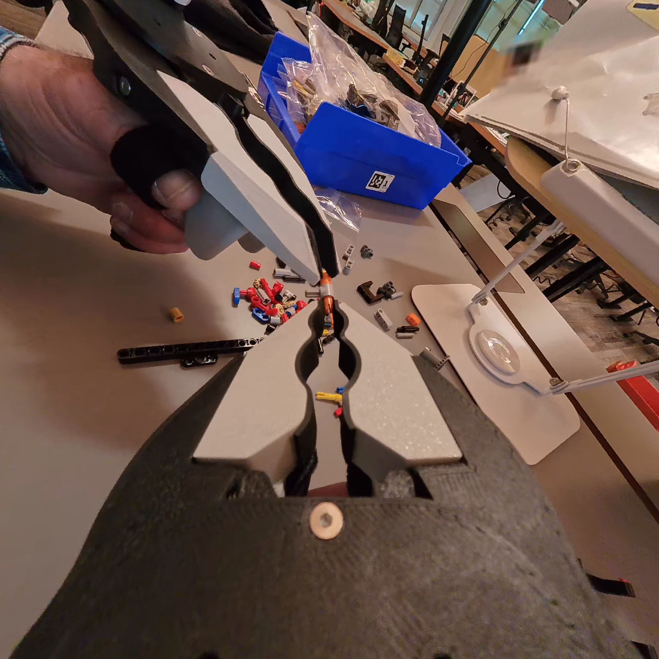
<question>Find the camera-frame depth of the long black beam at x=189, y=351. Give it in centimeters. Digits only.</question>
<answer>18.8</answer>
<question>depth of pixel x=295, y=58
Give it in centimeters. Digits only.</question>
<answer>42.8</answer>
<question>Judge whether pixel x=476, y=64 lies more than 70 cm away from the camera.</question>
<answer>Yes.</answer>
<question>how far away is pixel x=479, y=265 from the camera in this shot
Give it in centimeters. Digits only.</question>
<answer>48.9</answer>
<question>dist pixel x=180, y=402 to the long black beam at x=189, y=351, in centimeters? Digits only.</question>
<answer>3.4</answer>
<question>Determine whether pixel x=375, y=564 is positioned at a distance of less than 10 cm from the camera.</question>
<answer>Yes.</answer>
